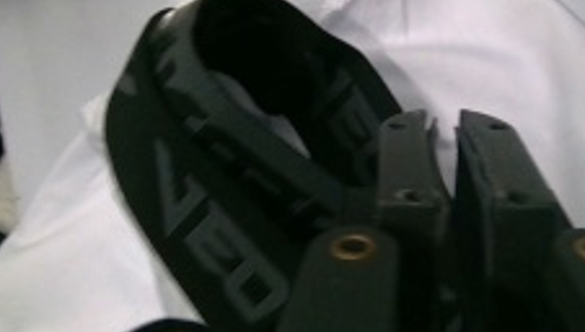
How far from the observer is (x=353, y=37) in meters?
0.20

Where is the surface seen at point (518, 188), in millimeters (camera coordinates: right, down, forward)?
(32, 3, 76)

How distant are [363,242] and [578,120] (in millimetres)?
112

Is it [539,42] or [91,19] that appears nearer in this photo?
[539,42]

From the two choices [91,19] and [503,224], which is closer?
[503,224]

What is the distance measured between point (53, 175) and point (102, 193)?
0.02 meters

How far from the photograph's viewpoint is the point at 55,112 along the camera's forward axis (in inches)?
10.83

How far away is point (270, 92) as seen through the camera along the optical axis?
0.576 feet

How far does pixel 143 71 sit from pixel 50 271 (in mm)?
113

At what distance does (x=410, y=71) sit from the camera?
187 millimetres

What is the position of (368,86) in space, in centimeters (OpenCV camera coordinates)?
(2.2, -2.3, 16.1)

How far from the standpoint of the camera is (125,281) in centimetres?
21.0

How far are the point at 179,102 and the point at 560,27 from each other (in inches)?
4.65

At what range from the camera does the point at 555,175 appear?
0.15 meters

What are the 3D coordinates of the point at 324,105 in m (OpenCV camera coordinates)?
(0.010, -0.018, 0.165)

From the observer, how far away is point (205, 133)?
12.6 centimetres

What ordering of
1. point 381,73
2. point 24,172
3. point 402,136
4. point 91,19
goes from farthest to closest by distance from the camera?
point 91,19, point 24,172, point 381,73, point 402,136

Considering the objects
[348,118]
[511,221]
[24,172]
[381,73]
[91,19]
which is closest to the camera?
[511,221]

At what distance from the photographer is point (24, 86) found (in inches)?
11.61

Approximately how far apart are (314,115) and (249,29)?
31mm

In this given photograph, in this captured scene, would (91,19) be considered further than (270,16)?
Yes

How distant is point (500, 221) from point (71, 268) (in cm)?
18.6

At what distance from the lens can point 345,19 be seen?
0.635 ft
